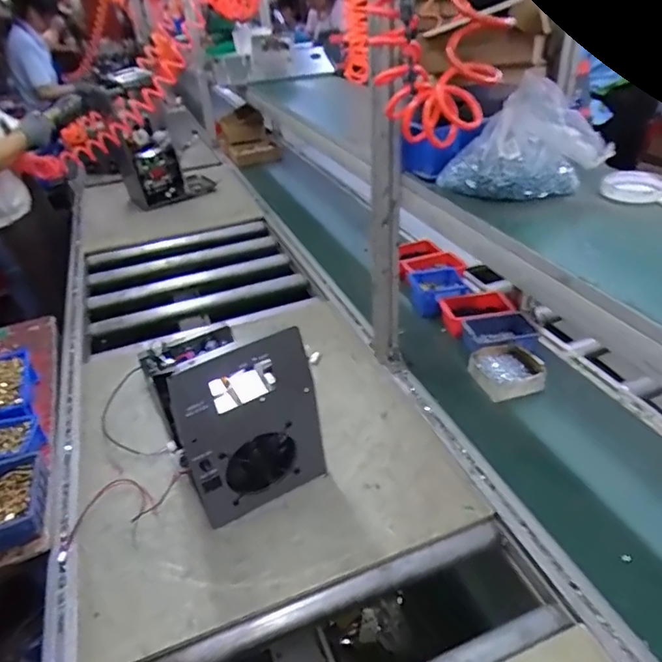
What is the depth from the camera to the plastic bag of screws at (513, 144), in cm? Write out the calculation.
Edges: (554, 82), (457, 193)
Physical span across the view: about 21.0 cm
Span in pixels = sqrt((554 - 457)^2 + (193 - 82)^2) = 147 px
Focal length: about 520 px
Distance = focal length * physical span / span in pixels = 520 * 21.0 / 147 = 74.3 cm
